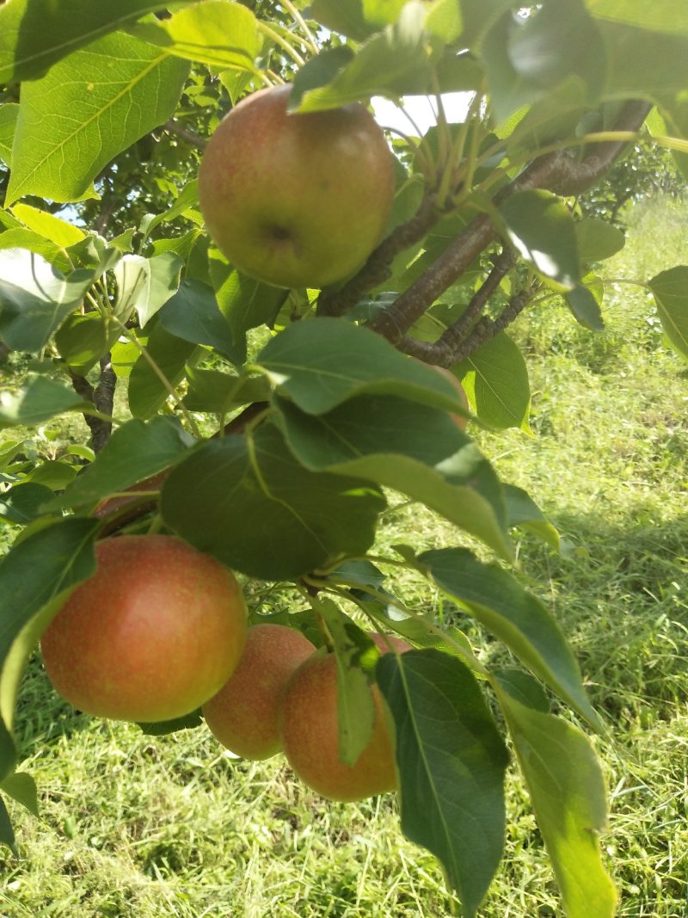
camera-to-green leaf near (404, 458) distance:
36 cm
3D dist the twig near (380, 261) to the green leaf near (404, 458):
13 cm
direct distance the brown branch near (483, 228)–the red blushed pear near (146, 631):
22 cm
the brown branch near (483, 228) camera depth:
50 cm
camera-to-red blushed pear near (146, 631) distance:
44 cm
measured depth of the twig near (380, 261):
46 cm
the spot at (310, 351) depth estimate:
40 cm
